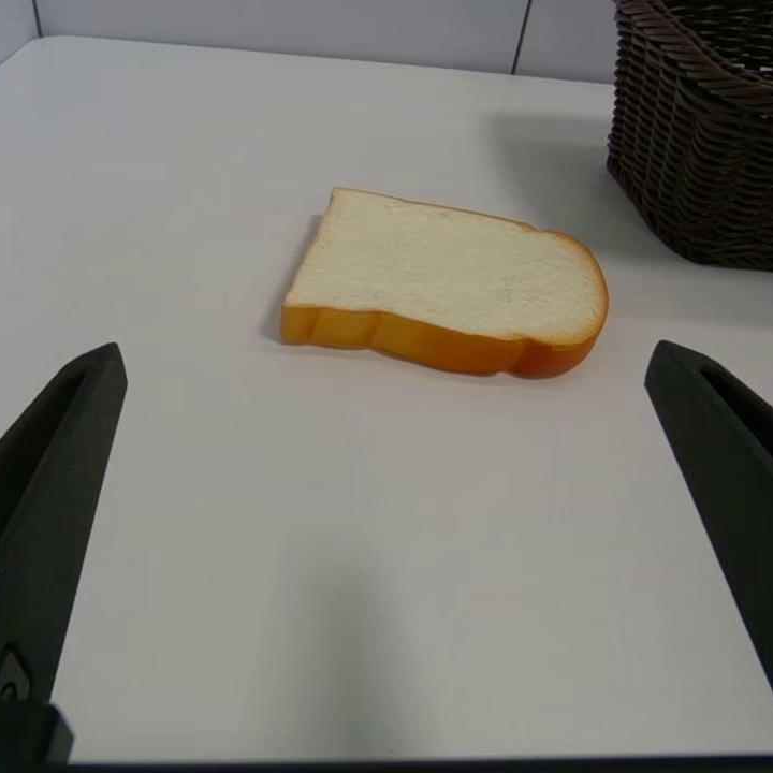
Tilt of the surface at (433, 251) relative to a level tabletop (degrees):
0
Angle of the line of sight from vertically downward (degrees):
49
